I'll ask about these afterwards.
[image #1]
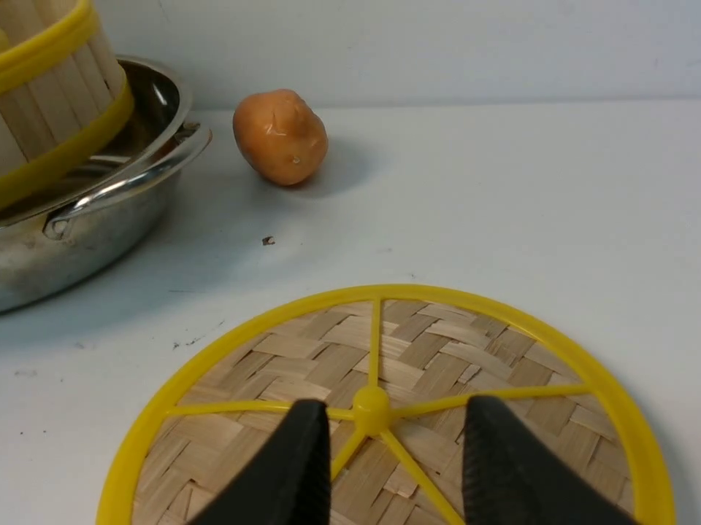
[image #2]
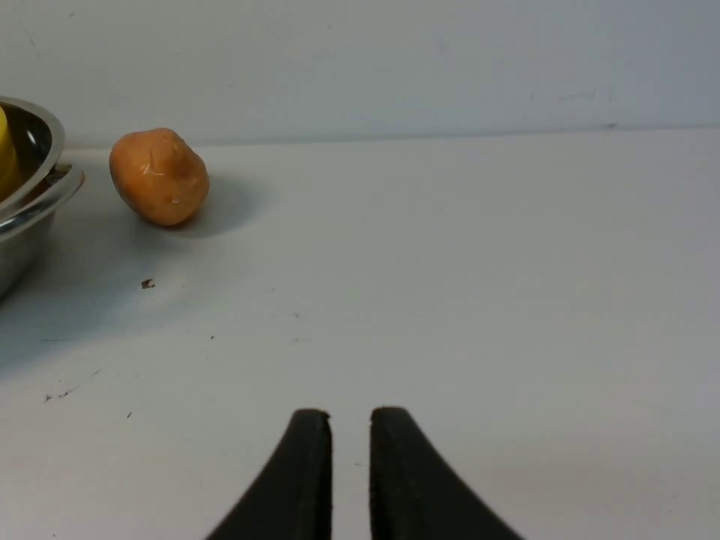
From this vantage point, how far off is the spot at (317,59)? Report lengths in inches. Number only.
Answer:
21.5
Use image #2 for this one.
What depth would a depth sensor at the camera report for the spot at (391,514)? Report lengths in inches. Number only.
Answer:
3.6
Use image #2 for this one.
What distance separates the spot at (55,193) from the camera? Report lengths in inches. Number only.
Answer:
14.3
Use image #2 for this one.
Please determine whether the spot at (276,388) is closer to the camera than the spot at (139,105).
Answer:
Yes
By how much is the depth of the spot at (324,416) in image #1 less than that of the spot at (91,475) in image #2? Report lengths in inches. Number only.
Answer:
7.2
